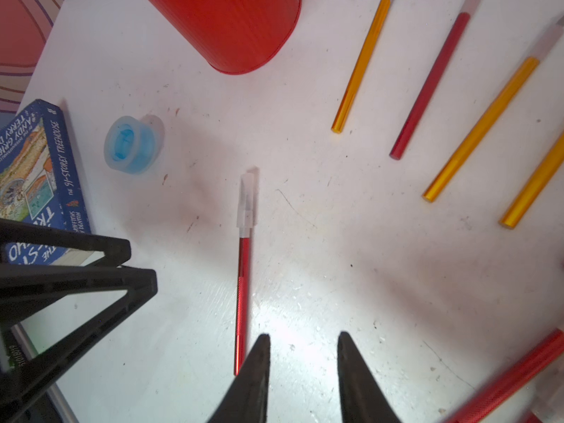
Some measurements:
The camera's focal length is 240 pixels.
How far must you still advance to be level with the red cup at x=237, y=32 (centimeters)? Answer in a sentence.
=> The axial distance from the jaws to the red cup at x=237, y=32 is 15.0 centimeters.
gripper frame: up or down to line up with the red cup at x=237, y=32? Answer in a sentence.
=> In the tool frame, pointing straight at the red cup at x=237, y=32 requires the gripper to move up.
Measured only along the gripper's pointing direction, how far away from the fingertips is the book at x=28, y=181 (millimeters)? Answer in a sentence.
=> The remaining forward travel before the fingers are even with the book at x=28, y=181 is 187 millimeters.
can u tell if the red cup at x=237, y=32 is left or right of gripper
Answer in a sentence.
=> Measured against the claw, the red cup at x=237, y=32 lies left.
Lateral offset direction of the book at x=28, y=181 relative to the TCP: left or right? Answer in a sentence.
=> The book at x=28, y=181 lies to the gripper's left.
